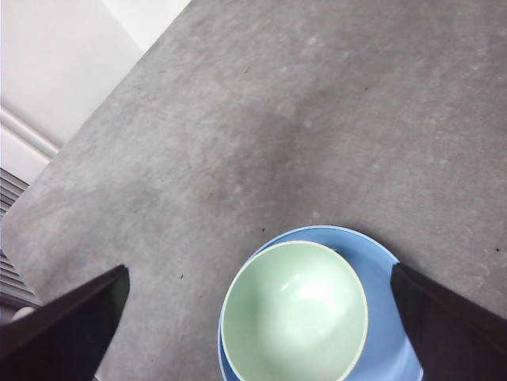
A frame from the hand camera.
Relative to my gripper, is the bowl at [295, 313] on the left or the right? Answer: The answer is right.
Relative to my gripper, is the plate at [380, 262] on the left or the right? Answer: The answer is right.
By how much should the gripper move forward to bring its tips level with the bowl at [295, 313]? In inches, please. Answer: 7.7 inches along the approach axis.
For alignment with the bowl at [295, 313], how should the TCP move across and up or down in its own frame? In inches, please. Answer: Move the gripper 1.4 inches right and 7.2 inches down.
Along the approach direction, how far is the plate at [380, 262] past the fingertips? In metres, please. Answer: 0.194 metres forward.
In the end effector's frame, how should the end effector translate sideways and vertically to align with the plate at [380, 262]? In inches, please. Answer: It's 4.6 inches right and 4.7 inches down.
